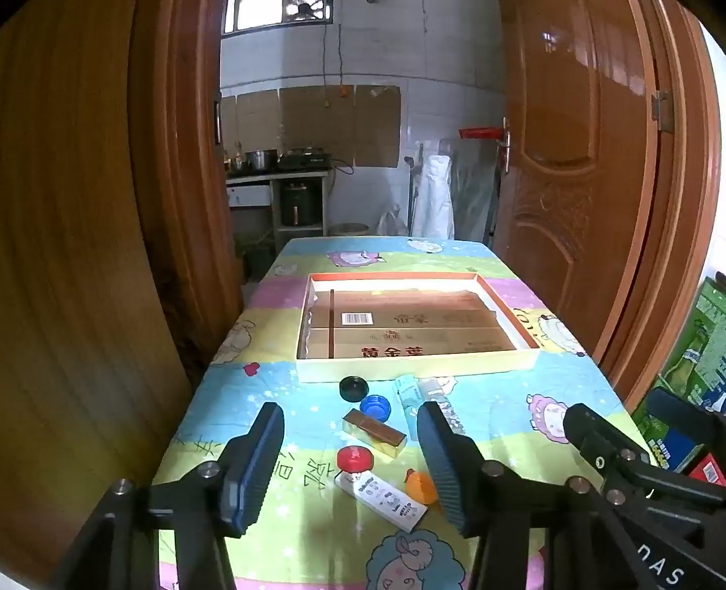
The point at (x=510, y=360) from the point at (x=507, y=391), distance?
A: 77 millimeters
B: 41 millimeters
Answer: B: 41 millimeters
Guess how far the point at (x=155, y=263) is from the lens.
A: 92 millimeters
B: 311 millimeters
C: 169 millimeters
D: 50 millimeters
Answer: B: 311 millimeters
I'd like to know the distance between the point at (x=322, y=375) and the point at (x=404, y=515).
A: 176 millimeters
B: 297 millimeters
Answer: A: 176 millimeters
How far away from the viewer does the point at (x=289, y=302) sit?
A: 2273 millimeters
B: 491 millimeters
C: 1056 millimeters
Answer: B: 491 millimeters
Which would the camera see as farther away: the point at (x=507, y=391) or the point at (x=404, y=515)?
A: the point at (x=404, y=515)
B: the point at (x=507, y=391)
Answer: B: the point at (x=507, y=391)
the depth at the point at (x=322, y=375)?
A: 180 millimeters
B: 325 millimeters
Answer: B: 325 millimeters
